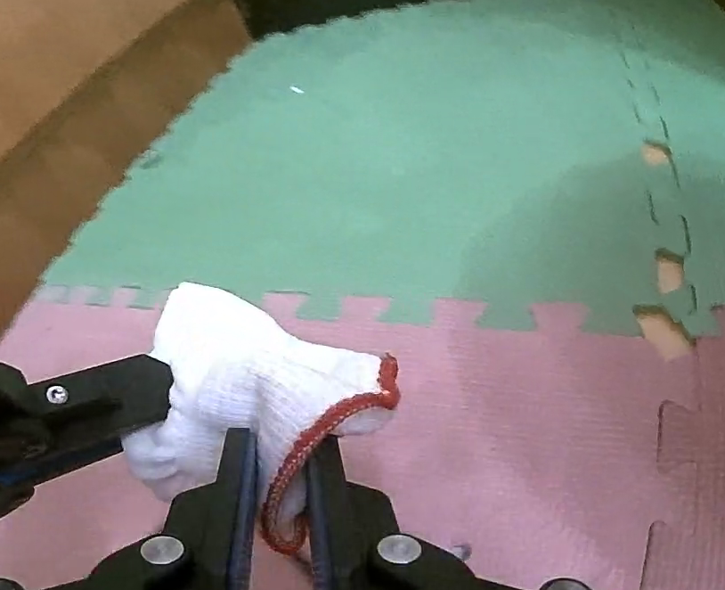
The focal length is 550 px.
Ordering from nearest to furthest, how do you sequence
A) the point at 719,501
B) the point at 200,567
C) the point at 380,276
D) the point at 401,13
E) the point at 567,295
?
the point at 200,567, the point at 719,501, the point at 567,295, the point at 380,276, the point at 401,13

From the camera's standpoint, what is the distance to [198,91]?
710mm

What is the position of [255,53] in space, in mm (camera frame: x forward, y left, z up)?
(770, 155, 372)

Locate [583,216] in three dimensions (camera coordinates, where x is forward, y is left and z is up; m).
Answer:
(0.321, -0.139, 0.049)

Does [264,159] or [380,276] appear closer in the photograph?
[380,276]

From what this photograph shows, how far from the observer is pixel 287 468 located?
0.343 feet

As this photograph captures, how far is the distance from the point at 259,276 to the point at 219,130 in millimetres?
287

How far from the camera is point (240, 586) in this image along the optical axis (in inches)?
2.84

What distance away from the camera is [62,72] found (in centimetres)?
47.7

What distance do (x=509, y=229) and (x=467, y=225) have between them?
1.13 inches

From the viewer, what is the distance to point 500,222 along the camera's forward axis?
1.120ft

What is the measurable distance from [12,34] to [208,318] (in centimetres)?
48.1

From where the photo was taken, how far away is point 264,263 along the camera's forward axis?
389 millimetres

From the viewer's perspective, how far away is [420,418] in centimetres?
26.4

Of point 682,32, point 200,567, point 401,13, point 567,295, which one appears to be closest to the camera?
point 200,567

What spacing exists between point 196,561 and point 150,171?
1.907ft

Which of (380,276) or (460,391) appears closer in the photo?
(460,391)

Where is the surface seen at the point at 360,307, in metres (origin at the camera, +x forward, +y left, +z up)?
(0.329, 0.001, -0.008)

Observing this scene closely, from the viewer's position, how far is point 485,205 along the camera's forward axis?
14.08 inches

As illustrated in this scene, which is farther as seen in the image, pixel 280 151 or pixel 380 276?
pixel 280 151

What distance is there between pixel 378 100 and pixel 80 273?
33.6 centimetres

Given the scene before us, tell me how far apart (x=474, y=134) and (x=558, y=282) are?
174 millimetres

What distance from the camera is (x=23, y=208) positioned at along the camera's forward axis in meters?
0.475
